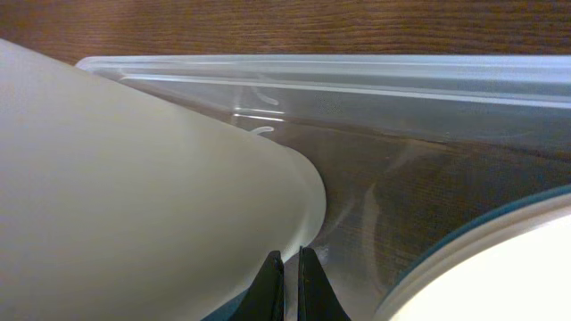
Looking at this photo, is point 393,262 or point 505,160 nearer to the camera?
point 505,160

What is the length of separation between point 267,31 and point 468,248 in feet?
0.58

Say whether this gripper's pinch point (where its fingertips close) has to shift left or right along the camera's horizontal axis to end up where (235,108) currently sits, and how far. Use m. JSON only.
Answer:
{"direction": "left", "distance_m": 0.032}

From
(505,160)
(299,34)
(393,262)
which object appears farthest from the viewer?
(299,34)

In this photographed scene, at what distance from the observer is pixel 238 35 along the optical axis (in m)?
0.20

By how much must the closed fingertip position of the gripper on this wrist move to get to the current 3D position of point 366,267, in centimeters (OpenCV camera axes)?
(4.7, 2.6, 6.9)

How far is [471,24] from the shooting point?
13.7cm

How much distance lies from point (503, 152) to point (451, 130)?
0.086 feet

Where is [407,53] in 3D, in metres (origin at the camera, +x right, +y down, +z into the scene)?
(0.065, -0.056, 0.151)

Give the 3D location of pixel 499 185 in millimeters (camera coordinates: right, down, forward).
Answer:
(100, 12, 132)

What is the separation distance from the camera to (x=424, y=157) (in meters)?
0.15

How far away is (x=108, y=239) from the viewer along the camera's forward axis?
0.199 feet

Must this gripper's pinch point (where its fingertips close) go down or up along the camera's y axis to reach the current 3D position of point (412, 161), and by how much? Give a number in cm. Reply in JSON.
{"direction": "up", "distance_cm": 3.4}

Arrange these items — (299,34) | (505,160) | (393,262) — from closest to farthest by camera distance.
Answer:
1. (505,160)
2. (393,262)
3. (299,34)

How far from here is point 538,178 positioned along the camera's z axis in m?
0.12

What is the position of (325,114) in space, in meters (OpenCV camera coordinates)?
(0.023, -0.024, 0.157)

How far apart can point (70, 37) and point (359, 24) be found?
0.33 meters

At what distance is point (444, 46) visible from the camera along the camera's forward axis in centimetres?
14.3

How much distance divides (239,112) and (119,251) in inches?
5.90

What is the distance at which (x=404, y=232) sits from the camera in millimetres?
153

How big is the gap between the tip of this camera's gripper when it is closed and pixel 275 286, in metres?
0.03

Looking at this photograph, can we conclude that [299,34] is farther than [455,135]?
Yes

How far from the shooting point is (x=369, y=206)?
0.532 ft

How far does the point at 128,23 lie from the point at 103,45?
45 mm

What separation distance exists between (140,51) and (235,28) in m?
0.11

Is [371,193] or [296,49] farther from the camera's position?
[296,49]

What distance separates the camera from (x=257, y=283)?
7.0cm
